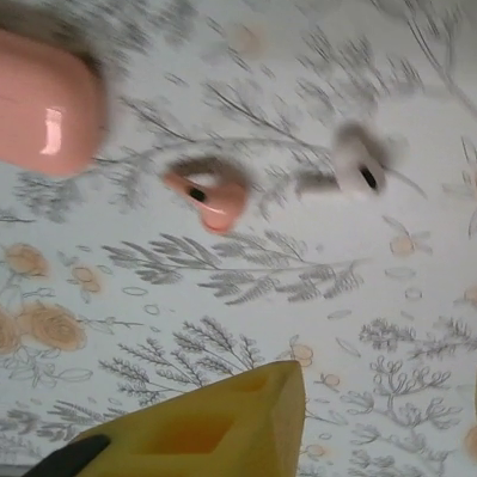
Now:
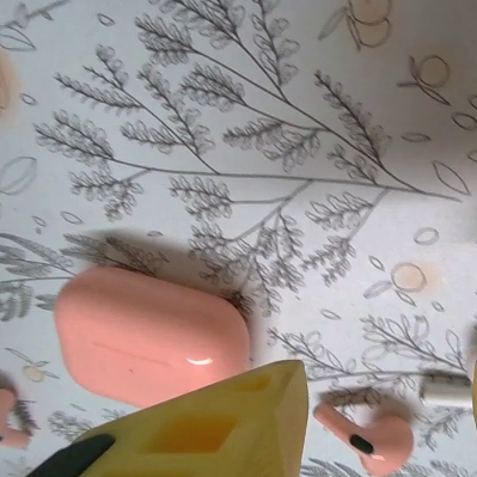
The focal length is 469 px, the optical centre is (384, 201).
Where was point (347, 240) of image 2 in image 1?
[187, 0]
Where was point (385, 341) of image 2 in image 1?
[222, 106]
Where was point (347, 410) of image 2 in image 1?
[191, 179]
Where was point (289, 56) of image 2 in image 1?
out of view
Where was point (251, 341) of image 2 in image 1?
[103, 107]
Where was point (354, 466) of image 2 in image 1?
[200, 240]
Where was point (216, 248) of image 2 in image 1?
[67, 4]
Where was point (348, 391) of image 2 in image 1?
[193, 161]
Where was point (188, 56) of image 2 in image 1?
out of view
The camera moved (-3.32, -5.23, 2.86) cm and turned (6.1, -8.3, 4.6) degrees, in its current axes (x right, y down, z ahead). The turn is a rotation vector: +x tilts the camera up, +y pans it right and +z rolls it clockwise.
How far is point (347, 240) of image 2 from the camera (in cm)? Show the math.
Same point in image 1: (187, 0)
Lens distortion: small
Without the rotation = (187, 0) rotated by (-6.1, 8.3, -4.6) degrees = (256, 77)
Disparity in y = 77 - 240 = -163 px
Pixels from centre = 77 - 201 = -124 px
Depth = (focal length · move down - pixels from centre · move ahead) / disparity = (469 · (-5.23) - (-124) · 2.86) / (-163) = (-2452.87 - (-354.64)) / (-163) = -2098.23 / (-163) = 12.9 cm
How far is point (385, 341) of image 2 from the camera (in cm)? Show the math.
Same point in image 1: (222, 106)
Lens distortion: small
Without the rotation = (222, 106) rotated by (-6.1, 8.3, -4.6) degrees = (292, 170)
Disparity in y = 170 - 341 = -171 px
Pixels from centre = 170 - 201 = -31 px
Depth = (focal length · move down - pixels from centre · move ahead) / disparity = (469 · (-5.23) - (-31) · 2.86) / (-171) = (-2452.87 - (-88.66)) / (-171) = -2364.21 / (-171) = 13.8 cm
